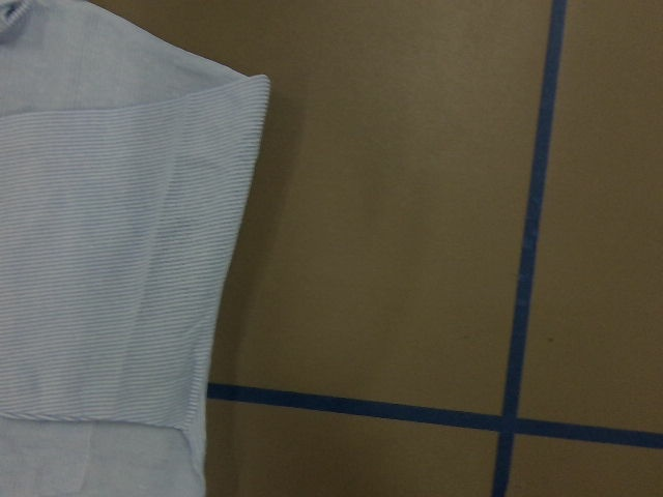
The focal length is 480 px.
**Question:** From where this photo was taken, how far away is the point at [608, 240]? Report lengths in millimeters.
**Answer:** about 312 millimeters

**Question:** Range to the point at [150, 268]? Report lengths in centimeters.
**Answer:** about 29.9 centimeters

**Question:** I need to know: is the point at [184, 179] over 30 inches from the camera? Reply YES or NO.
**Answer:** NO

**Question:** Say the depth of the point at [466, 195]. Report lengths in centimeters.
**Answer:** about 31.2 centimeters

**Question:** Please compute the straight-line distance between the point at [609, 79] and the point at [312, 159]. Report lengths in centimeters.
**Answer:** about 20.5 centimeters

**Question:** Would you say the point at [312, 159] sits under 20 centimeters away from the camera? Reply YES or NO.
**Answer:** NO

